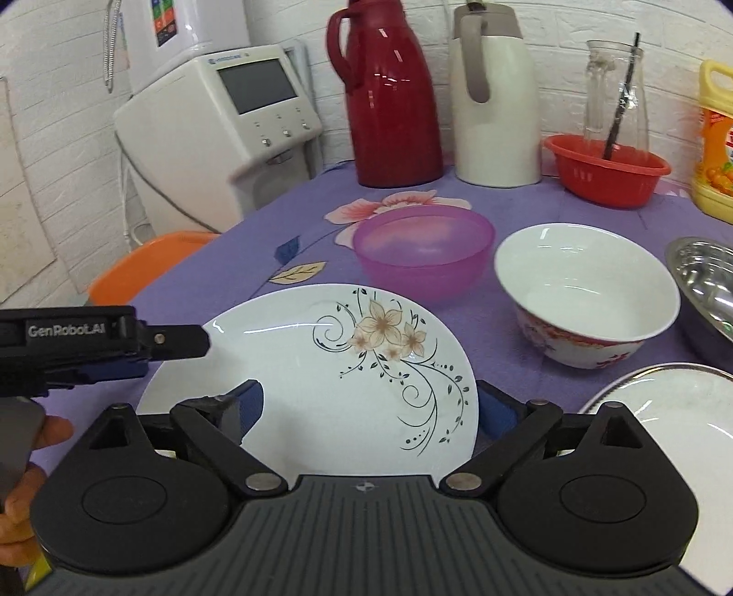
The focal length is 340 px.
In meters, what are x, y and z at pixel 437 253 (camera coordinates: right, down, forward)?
(0.059, -0.038, 0.280)

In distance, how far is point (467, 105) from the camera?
367 millimetres

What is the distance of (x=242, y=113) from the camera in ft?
1.56

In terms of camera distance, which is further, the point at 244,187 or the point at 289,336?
the point at 244,187

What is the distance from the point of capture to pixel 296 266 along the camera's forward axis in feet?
1.02

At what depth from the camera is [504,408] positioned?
0.10 metres

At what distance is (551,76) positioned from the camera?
1.300 ft

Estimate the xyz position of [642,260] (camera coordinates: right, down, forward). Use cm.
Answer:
(17.2, -2.4, 16.1)

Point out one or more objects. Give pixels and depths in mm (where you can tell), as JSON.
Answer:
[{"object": "red jug", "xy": [390, 101], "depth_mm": 411}, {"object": "pink bowl", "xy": [423, 247], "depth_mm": 283}, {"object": "steel bowl", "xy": [706, 274]}, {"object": "white jug", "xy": [496, 106], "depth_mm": 348}, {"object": "flowered plate", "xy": [320, 366], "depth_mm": 163}]

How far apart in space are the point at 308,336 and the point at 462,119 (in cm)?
36.9

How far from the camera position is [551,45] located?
0.36m

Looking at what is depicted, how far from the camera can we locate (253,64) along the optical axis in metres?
0.49

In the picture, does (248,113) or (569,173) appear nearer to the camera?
(569,173)

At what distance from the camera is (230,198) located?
1.829 ft

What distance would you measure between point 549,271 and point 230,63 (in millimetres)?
574

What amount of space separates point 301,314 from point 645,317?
0.19 meters

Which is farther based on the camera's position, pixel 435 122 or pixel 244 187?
pixel 244 187

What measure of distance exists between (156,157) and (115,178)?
0.26m
